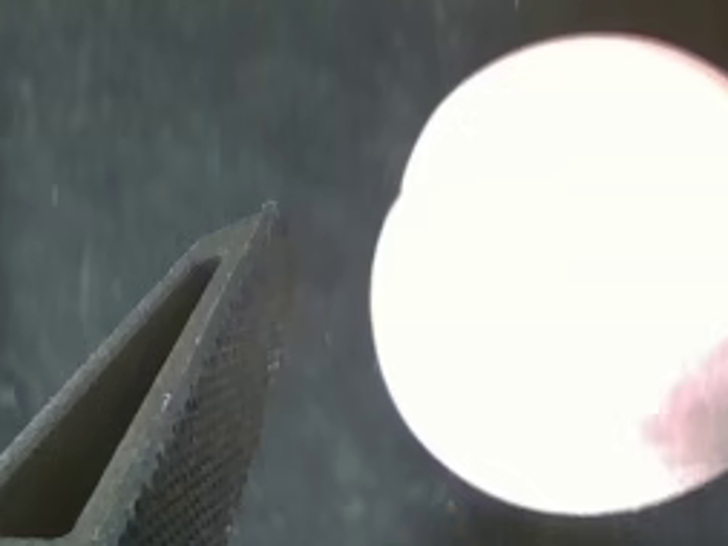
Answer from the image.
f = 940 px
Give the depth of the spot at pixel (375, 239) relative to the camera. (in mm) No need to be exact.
162

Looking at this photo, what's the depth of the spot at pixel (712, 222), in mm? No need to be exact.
112

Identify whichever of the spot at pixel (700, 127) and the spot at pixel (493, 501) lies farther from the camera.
spot at pixel (493, 501)

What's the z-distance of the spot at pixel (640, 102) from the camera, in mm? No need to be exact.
115

